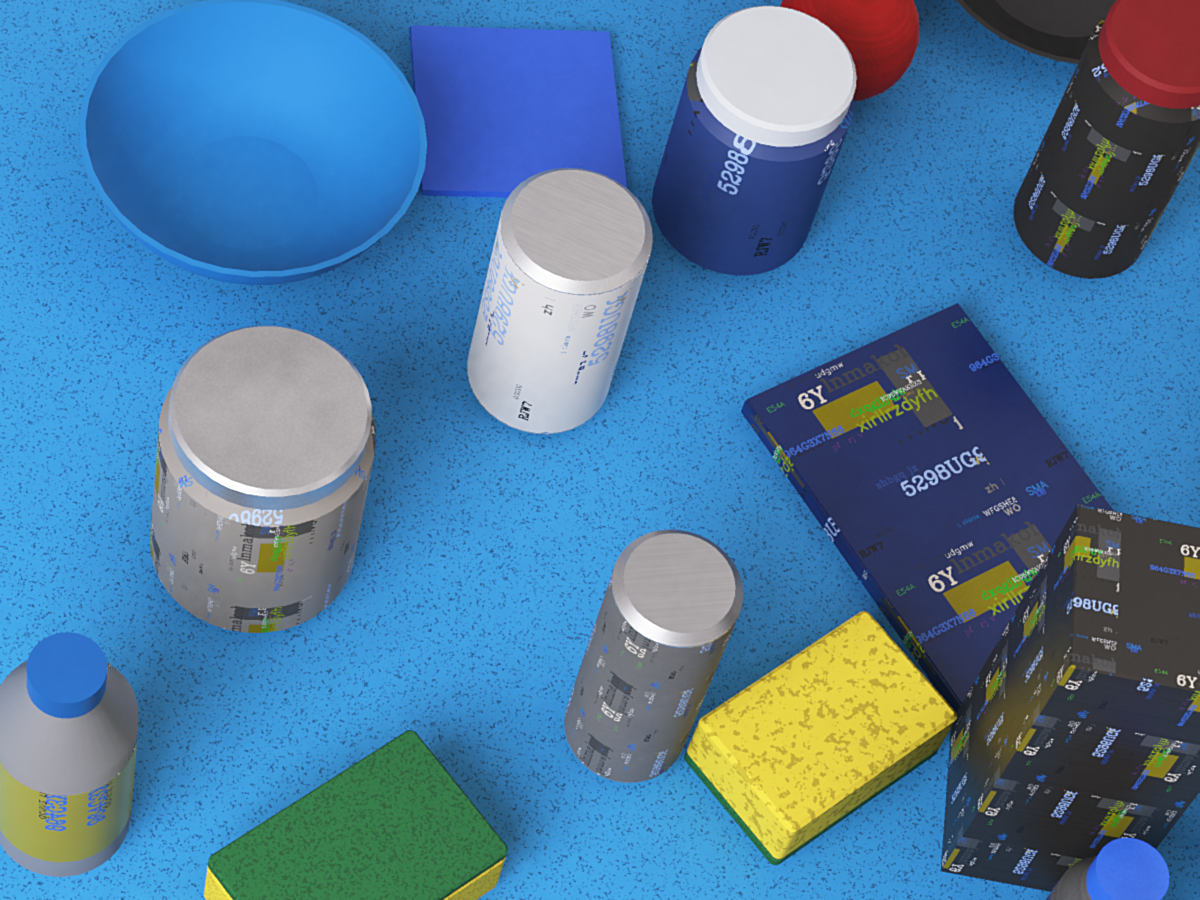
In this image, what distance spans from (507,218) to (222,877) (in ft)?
0.995

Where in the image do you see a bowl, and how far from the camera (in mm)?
(252,140), 1471 mm

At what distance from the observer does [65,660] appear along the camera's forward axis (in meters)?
1.174

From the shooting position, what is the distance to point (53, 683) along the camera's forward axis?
3.832ft

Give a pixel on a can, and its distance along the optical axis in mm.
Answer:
(558, 299), 1321 mm

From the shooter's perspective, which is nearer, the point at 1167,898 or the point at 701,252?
the point at 1167,898

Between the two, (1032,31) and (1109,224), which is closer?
(1109,224)

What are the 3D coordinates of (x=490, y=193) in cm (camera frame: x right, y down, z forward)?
(-5.2, -12.2, 147.9)

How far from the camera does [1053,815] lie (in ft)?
4.189

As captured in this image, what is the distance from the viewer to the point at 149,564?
135.0 centimetres

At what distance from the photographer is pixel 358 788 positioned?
1271mm

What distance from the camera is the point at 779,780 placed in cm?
130.3

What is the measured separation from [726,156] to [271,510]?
286 millimetres

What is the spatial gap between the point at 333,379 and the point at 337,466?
0.136 feet

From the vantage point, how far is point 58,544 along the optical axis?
4.423 ft

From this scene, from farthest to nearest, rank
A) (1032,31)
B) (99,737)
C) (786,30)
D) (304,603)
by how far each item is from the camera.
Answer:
(1032,31)
(786,30)
(304,603)
(99,737)

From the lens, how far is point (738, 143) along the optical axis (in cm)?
139.5

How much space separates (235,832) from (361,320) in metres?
0.263

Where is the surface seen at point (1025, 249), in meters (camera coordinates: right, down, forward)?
(0.207, -0.098, 1.517)
